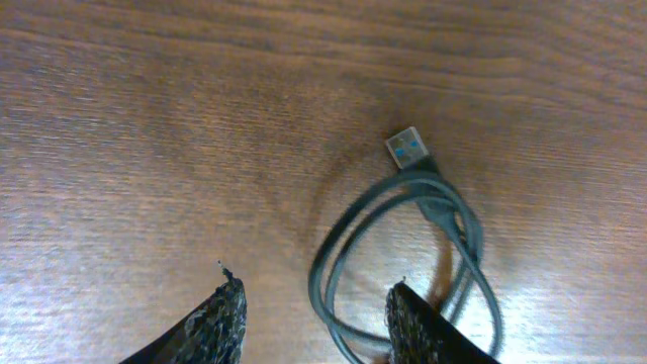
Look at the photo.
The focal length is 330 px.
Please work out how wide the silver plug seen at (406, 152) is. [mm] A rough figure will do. It's about 14 millimeters across.
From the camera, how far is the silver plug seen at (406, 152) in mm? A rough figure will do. 137 millimeters, roughly.
